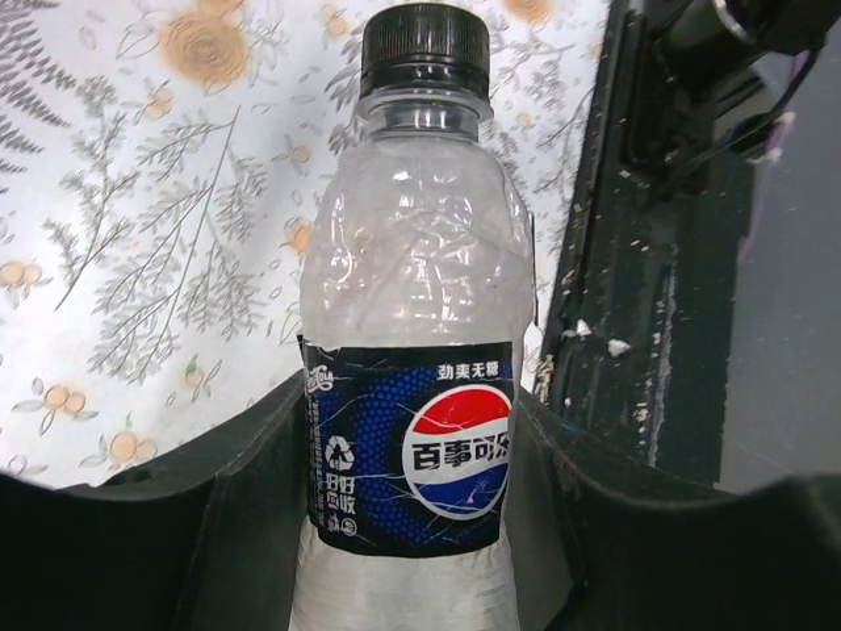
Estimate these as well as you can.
I'm curious, is the blue label seen at x=408, y=421 wider than 0.02m? (yes/no)
Yes
Image-space vertical direction needed to move the blue label seen at x=408, y=421 onto the black cap seen at x=425, y=45: up or down?
Up
